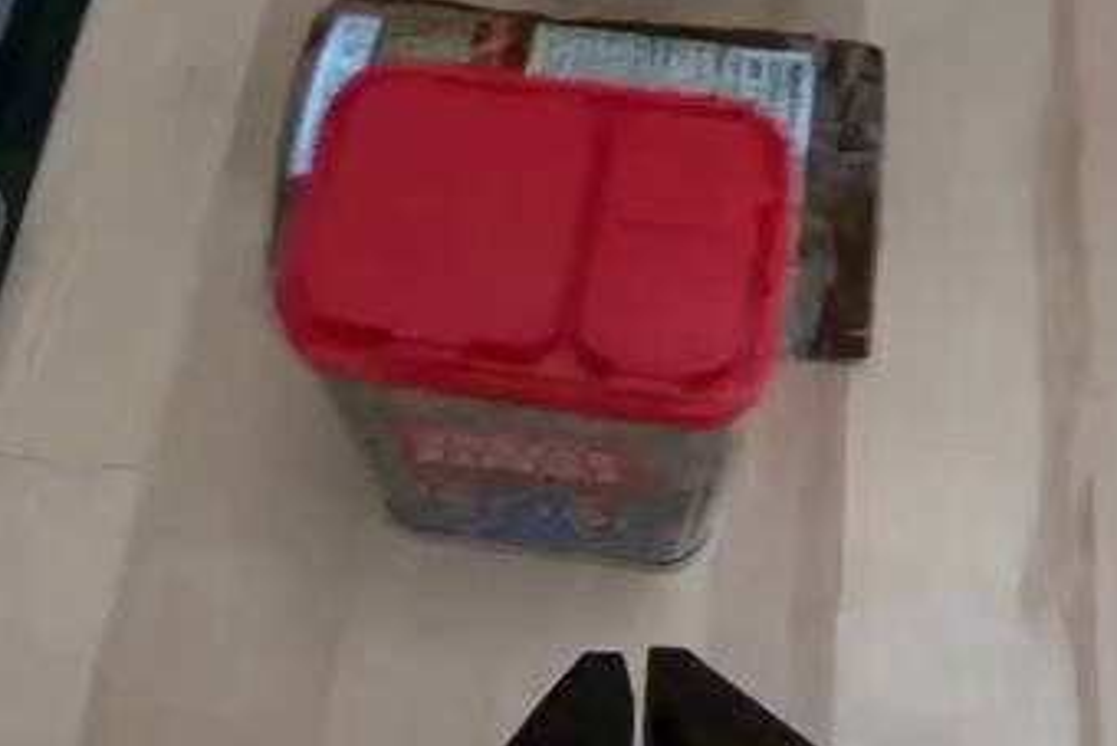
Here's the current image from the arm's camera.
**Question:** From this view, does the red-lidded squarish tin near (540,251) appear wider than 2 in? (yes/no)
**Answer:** Yes

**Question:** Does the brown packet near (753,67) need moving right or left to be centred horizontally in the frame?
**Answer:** Left

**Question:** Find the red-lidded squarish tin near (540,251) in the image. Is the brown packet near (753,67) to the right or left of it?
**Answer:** Right

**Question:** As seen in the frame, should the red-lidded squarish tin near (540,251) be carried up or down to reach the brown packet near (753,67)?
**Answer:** Up

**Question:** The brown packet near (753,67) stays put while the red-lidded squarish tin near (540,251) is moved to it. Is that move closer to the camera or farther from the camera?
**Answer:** Farther

